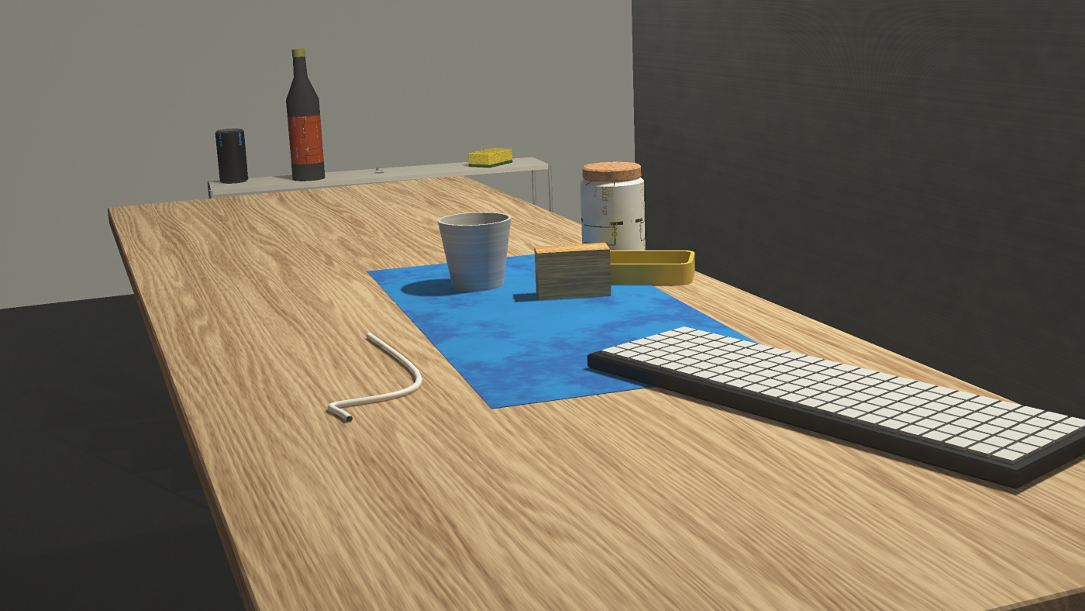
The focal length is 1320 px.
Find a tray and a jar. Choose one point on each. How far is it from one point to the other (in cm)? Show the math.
Tray: pixel (652, 267), depth ≈ 153.7 cm
Jar: pixel (613, 205), depth ≈ 161.7 cm
Gap across the image ≈ 8.8 cm
Depth gap = 161.7 - 153.7 = 8.0 cm
Total distance = √(gap across the image² + depth gap²) = √(8.8² + 8.0²) = 11.9 cm
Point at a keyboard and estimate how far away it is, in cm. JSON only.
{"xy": [855, 404], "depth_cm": 104.2}
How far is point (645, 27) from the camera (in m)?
2.489
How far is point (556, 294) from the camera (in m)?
1.489
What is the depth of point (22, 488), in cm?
348.8
